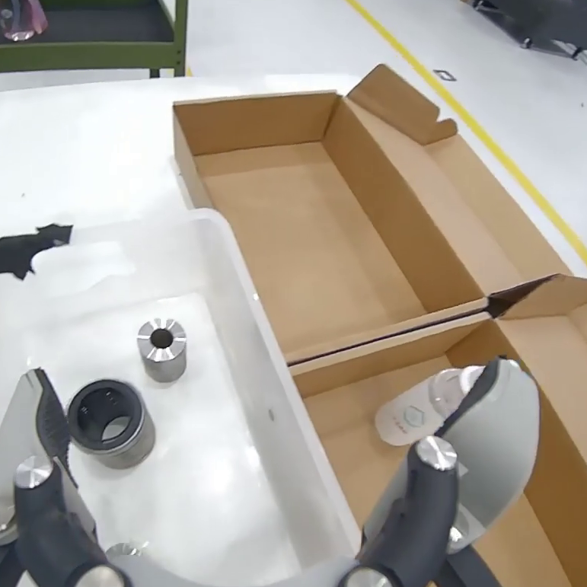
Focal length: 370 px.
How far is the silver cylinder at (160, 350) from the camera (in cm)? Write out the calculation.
Actual size ≈ 3.5 cm
Opposite edges: (138, 350), (186, 350)
Size in pixels = 186 - 138 = 48 px
Distance = focal length · actual size / size in pixels = 370 · 3.5 / 48 = 27.0 cm
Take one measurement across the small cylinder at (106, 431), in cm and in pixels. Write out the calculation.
Actual size ≈ 4.7 cm
Opposite edges: (91, 454), (136, 389)
Size in pixels = √((136 - 91)² + (454 - 389)²) = 79 px
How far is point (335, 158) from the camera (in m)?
0.469
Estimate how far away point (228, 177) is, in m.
0.437
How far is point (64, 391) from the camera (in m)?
0.305
